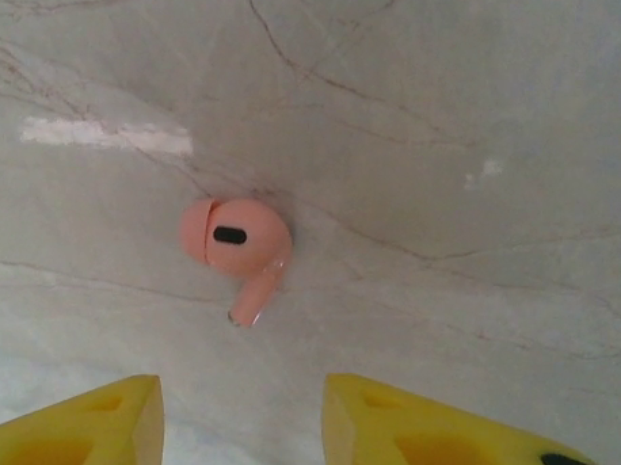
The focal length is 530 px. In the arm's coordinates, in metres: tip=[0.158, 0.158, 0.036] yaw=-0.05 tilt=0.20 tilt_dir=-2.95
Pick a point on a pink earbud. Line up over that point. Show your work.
Pink earbud: pixel (236, 236)
Spot straight below the gripper: (263, 304)
Offset right in the picture ~ -0.005 m
Offset up in the picture ~ 0.018 m
Picture right, in the arm's axes = (cos(yaw), sin(yaw)) = (cos(-0.05), sin(-0.05)) = (0.999, -0.050)
Picture up, in the arm's axes = (-sin(yaw), cos(yaw)) = (0.050, 0.999)
Move = offset right * picture right + offset up * picture up = -0.005 * (0.999, -0.050) + 0.018 * (0.050, 0.999) = (-0.004, 0.018) m
New position = tip + move = (0.158, 0.158) + (-0.004, 0.018) = (0.154, 0.176) m
Distance to move = sqrt((-0.004)**2 + 0.018**2) = 0.018 m
Lined up already (within 0.02 m)? 0.018 < 0.02, so yes
